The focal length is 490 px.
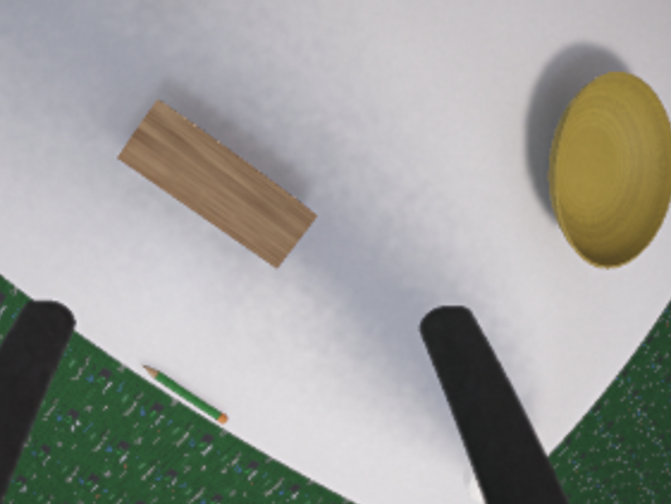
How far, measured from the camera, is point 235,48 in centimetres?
31.8

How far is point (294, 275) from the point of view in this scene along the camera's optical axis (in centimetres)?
37.5

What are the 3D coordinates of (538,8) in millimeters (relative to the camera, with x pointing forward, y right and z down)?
(373, 188, -210)

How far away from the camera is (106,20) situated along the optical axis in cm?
28.7

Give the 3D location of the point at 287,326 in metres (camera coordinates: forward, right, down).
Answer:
(0.385, -0.038, 0.059)

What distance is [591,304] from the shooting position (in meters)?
0.475

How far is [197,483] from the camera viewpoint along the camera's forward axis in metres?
1.322

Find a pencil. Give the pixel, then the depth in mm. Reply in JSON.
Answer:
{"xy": [187, 395], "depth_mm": 369}

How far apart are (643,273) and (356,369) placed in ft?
1.165

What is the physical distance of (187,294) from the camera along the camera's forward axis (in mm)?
356

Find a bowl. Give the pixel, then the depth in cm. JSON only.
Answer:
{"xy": [612, 170], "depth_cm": 43.3}

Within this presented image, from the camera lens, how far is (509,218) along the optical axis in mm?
416

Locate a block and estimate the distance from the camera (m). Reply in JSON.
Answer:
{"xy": [216, 185], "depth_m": 0.297}

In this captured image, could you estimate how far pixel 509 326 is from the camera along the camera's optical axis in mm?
448
